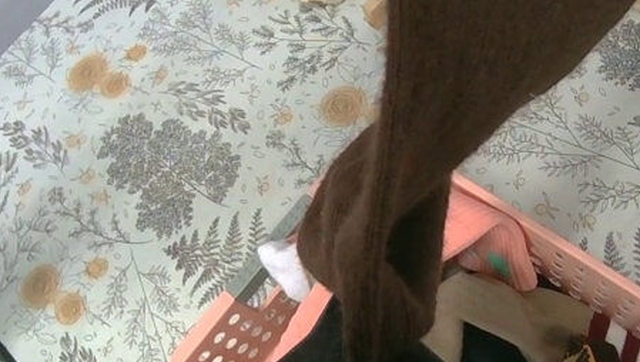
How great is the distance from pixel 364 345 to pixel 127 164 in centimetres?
50.6

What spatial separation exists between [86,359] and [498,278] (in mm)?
333

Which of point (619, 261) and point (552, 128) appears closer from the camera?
point (619, 261)

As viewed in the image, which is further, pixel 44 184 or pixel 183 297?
pixel 44 184

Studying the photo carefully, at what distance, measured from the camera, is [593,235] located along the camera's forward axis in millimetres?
408

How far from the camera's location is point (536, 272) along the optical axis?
15.06 inches

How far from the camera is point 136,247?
0.528 m

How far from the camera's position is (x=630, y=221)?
40.3 centimetres

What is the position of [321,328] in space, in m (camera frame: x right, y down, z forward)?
(0.000, 0.027, 0.111)

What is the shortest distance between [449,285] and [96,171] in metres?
0.371

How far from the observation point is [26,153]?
0.617m

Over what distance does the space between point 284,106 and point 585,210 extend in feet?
0.858

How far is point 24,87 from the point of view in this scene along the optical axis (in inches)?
25.88

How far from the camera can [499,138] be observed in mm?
461

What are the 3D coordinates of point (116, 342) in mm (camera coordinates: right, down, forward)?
(-161, 129, 494)

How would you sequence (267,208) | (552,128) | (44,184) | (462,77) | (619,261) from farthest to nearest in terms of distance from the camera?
(44,184)
(267,208)
(552,128)
(619,261)
(462,77)

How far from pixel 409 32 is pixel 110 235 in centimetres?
50.3

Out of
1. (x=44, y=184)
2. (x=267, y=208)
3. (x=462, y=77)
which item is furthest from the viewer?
(x=44, y=184)

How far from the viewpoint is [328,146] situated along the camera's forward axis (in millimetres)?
509

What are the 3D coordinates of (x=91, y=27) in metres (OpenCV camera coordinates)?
(-0.232, -0.156, 0.663)

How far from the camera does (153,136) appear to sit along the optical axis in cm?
57.3

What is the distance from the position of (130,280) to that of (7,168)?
19.8 centimetres

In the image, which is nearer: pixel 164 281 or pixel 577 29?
pixel 577 29
